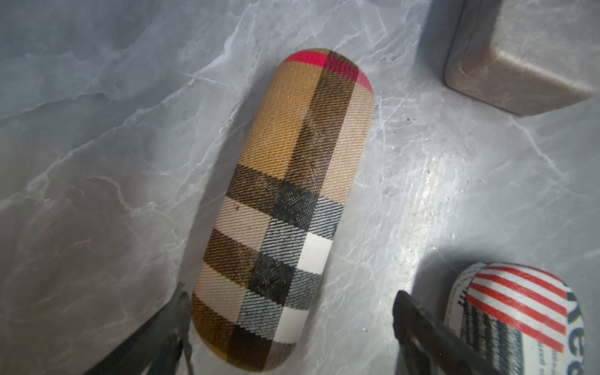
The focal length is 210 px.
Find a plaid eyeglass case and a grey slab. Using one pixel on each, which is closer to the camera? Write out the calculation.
Plaid eyeglass case: at (272, 237), depth: about 9.7 cm
Grey slab: at (130, 103), depth: about 13.9 cm
Comparison: 9.7 < 13.9
Answer: plaid eyeglass case
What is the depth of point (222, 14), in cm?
14.2
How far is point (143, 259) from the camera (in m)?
0.134
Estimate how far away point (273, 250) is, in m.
0.097
